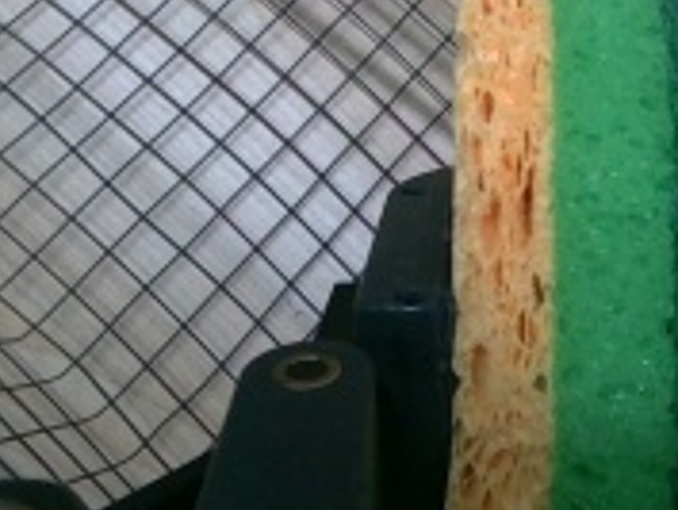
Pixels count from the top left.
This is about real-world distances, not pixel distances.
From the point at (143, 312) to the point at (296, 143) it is 0.057m.
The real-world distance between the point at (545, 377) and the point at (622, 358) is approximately 0.007m.
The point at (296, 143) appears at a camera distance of 0.227m.
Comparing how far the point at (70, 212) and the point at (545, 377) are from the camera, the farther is the point at (70, 212).
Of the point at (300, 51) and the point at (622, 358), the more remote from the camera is the point at (300, 51).
